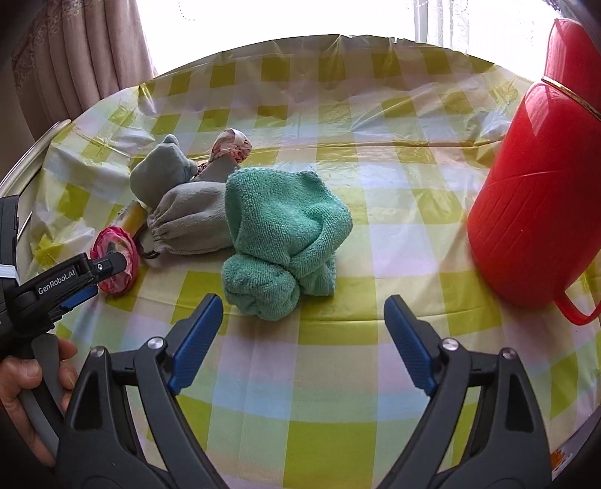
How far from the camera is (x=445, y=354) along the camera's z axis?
0.063 meters

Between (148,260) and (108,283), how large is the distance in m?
0.057

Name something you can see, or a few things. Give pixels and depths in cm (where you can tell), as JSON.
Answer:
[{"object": "table", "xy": [338, 376], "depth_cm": 13.0}, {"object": "red plastic jug", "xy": [533, 196]}, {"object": "green towel", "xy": [285, 240], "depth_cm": 13.9}]

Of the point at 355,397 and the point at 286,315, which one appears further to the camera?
the point at 286,315

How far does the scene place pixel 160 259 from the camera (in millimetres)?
213

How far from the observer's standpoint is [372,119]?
0.335 meters

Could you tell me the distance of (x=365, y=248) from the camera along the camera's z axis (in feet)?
0.640

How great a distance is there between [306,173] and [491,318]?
0.196 m

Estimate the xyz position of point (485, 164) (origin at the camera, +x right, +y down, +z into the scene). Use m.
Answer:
(0.271, -0.104, 0.256)

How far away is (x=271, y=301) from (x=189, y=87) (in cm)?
48.5

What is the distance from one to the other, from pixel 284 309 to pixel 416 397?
110 mm

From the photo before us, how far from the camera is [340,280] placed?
0.584ft

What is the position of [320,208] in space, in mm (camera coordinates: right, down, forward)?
(12, -18, 163)

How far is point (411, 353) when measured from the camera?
2.96 inches

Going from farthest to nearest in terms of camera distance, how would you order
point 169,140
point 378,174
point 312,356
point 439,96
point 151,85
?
point 151,85, point 439,96, point 378,174, point 169,140, point 312,356

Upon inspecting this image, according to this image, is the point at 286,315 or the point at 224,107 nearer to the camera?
the point at 286,315

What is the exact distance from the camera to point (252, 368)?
0.139 metres

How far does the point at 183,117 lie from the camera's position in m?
0.382
